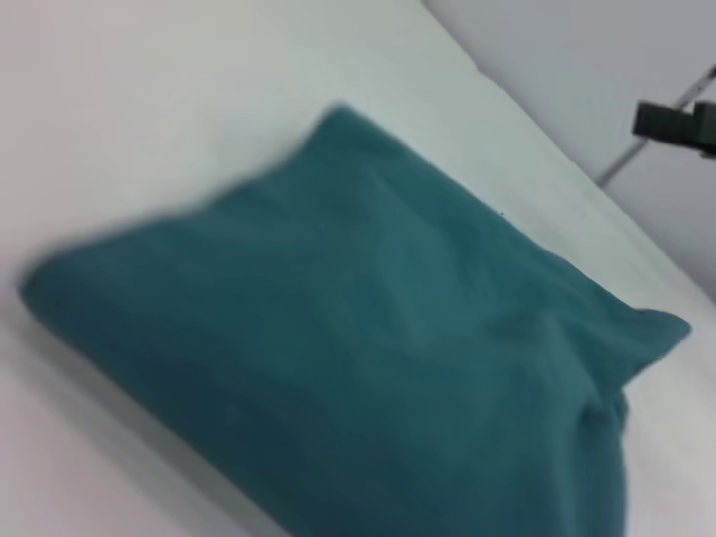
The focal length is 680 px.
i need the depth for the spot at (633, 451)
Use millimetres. Roughly 403 mm.
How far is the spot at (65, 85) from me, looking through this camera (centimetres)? Roughly 33.2 cm.
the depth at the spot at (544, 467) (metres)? Roughly 0.232 m.
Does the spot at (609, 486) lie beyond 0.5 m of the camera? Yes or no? No.
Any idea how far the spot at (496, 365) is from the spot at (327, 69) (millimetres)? Roughly 363 mm.
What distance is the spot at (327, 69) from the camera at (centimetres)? Roughly 55.3 cm.
